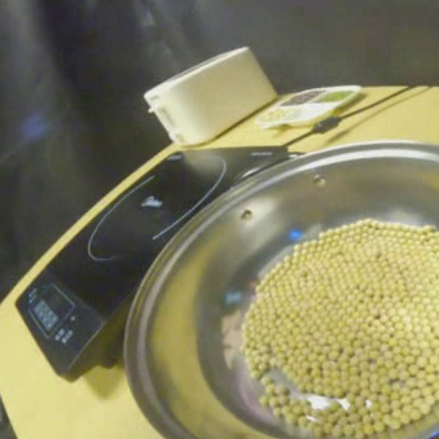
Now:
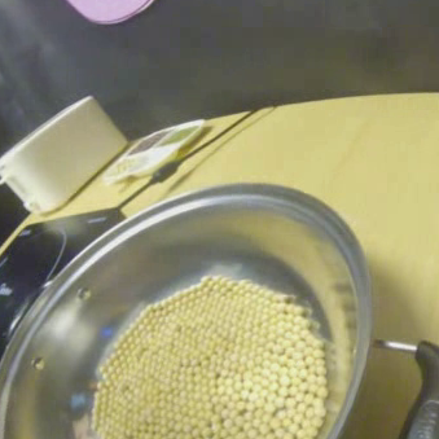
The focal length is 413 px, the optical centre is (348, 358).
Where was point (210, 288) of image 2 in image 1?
[386, 225]
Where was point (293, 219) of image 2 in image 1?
out of view
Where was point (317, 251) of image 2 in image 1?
out of view
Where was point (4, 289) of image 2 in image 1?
[152, 201]
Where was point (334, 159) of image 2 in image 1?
out of view
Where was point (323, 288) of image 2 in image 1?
out of view
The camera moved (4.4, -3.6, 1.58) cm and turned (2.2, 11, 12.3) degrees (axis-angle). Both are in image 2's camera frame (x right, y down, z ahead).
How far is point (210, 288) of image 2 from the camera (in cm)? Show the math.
Same point in image 1: (386, 225)
Lens distortion: too large to triangulate
Estimated depth: about 28.3 cm
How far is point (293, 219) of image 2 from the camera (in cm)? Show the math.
Same point in image 1: out of view, so can't triangulate
Estimated depth: about 22.7 cm
